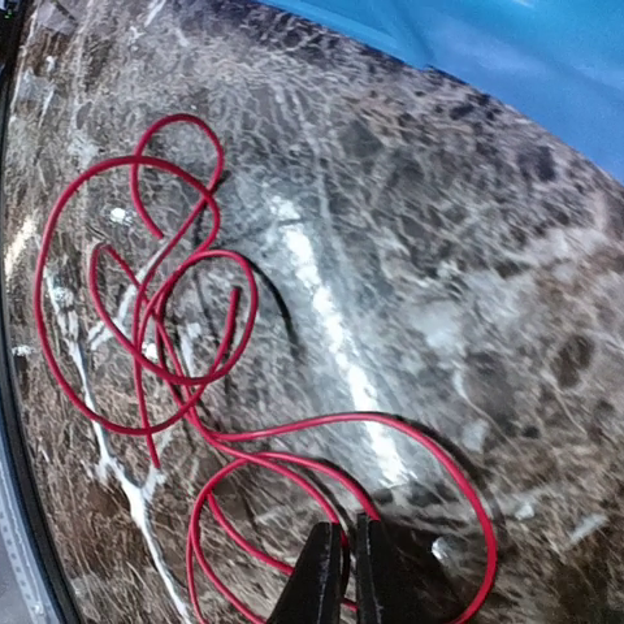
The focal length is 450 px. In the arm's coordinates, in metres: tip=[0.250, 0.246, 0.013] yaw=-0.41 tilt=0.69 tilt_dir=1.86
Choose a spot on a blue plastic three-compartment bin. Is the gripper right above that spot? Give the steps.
Blue plastic three-compartment bin: pixel (592, 68)
Spot straight below the gripper: (359, 532)
Offset right in the picture ≈ 0.052 m
Offset up in the picture ≈ 0.069 m
Picture right, in the arm's axes = (cos(yaw), sin(yaw)) = (cos(-0.41), sin(-0.41)) = (0.917, -0.399)
Picture up, in the arm's axes = (-sin(yaw), cos(yaw)) = (0.399, 0.917)
Move = offset right × picture right + offset up × picture up = 0.052 × (0.917, -0.399) + 0.069 × (0.399, 0.917) = (0.075, 0.043) m
New position = tip + move = (0.250, 0.246) + (0.075, 0.043) = (0.325, 0.289) m
Distance to move = √(0.075² + 0.043²) = 0.086 m
Lined up (within 0.02 m)? 0.086 ≥ 0.02, so no
